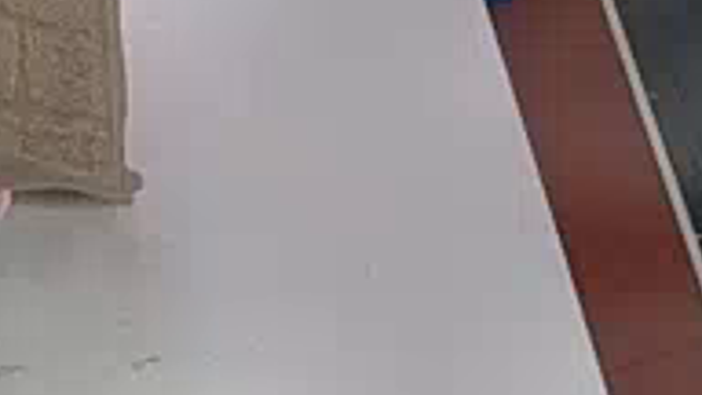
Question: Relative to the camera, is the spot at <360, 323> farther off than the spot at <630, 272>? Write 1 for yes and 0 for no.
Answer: 0

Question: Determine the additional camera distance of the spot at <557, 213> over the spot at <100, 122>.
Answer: 1968 millimetres

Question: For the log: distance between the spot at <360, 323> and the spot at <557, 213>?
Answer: 1975 millimetres

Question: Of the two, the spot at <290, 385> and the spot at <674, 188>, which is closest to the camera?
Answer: The spot at <290, 385>

